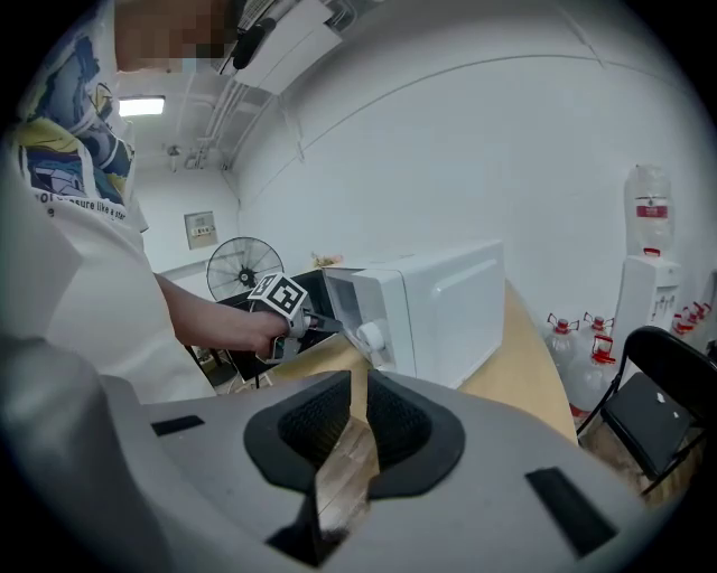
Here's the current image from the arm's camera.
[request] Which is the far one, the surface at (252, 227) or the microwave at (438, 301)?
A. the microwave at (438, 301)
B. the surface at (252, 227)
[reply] B
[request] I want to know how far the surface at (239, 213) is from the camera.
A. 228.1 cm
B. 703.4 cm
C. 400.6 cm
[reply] A
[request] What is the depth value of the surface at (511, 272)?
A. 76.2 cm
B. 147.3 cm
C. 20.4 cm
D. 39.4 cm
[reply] A
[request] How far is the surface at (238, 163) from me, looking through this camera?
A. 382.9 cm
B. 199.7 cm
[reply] B
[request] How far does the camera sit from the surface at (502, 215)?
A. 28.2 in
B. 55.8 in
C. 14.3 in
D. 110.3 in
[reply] A
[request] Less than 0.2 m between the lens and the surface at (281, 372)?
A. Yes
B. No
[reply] B
